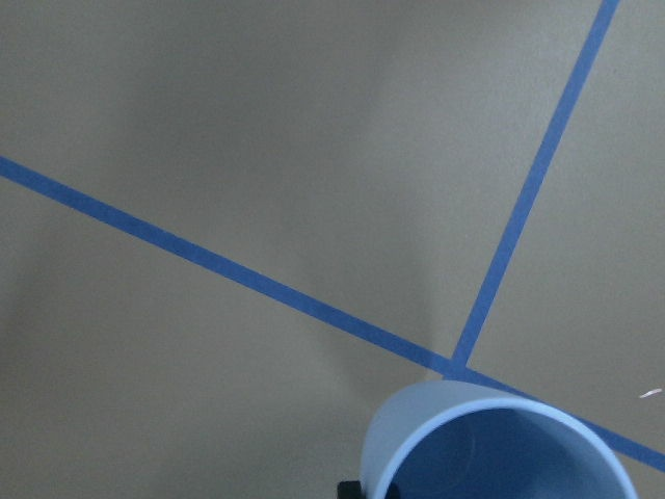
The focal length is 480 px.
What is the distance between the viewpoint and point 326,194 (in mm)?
279

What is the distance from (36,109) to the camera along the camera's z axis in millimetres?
266

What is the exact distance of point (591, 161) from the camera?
293mm

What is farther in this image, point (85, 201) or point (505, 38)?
point (505, 38)

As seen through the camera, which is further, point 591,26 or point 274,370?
point 591,26

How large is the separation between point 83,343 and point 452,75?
26.0 cm

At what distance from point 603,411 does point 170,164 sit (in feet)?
0.959

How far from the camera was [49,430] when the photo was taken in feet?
0.862

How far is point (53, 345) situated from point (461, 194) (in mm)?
245

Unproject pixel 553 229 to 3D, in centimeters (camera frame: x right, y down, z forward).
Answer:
(13.2, -1.4, 29.0)

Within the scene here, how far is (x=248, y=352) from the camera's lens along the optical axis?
0.273 meters

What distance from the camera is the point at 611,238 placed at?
0.960ft

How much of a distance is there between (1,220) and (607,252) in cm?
34.9

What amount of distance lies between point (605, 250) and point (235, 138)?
23.0 centimetres

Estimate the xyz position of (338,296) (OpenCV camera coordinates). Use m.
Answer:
(0.003, 0.026, 0.278)

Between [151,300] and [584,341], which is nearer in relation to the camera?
[151,300]

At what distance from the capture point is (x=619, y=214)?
0.962 feet

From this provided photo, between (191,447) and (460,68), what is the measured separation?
268mm

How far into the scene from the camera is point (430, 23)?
11.27 inches

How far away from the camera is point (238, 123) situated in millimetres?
275

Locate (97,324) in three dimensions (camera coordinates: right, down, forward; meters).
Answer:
(-0.130, 0.040, 0.266)
